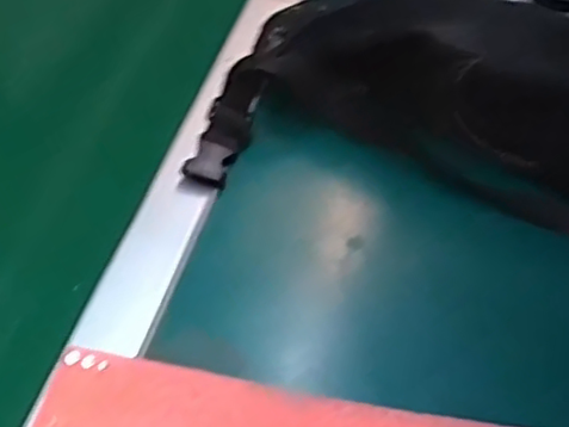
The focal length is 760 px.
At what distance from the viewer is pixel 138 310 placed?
0.44 m

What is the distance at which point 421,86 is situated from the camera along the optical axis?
54.0 centimetres

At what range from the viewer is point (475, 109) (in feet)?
1.74

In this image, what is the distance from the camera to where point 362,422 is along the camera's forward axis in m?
0.38

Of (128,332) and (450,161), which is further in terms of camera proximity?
(450,161)

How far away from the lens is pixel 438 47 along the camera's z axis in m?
0.53

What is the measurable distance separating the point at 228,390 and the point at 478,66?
0.936 feet

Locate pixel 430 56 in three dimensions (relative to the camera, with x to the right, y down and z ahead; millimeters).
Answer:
(103, -111, 536)

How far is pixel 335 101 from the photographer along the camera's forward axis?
557 millimetres

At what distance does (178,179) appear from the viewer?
515 millimetres

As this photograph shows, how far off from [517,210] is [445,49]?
12.3 centimetres

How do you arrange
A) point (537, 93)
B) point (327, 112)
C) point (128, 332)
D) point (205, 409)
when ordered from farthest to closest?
point (327, 112)
point (537, 93)
point (128, 332)
point (205, 409)

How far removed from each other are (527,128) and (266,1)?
278 millimetres

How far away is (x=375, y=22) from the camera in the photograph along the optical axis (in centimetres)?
54.0

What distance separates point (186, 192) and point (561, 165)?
0.26 metres

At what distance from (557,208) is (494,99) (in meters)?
0.09

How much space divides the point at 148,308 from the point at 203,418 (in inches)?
3.31

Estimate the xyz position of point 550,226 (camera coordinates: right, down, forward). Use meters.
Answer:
(0.182, 0.008, 0.511)

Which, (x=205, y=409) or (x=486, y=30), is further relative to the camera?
(x=486, y=30)

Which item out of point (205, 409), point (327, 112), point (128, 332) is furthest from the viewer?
point (327, 112)

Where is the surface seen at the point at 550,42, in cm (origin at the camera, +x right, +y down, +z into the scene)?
(17.6, -11.3, 49.8)

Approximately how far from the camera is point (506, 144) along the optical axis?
527 mm
